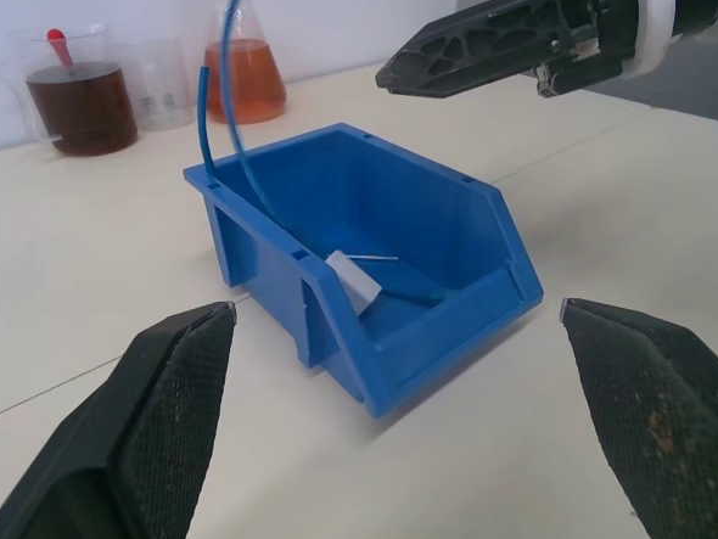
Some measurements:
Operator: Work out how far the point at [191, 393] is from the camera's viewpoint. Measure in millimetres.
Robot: That's 78 millimetres.
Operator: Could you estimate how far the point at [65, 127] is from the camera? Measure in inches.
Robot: Maybe 20.9 inches.
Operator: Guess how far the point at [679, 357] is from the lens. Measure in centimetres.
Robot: Close to 6.9 centimetres.
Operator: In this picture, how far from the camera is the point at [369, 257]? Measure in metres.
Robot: Roughly 0.355 metres.
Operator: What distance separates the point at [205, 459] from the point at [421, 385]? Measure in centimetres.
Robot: Best guess: 16.0 centimetres.
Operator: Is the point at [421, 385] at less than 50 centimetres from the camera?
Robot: yes
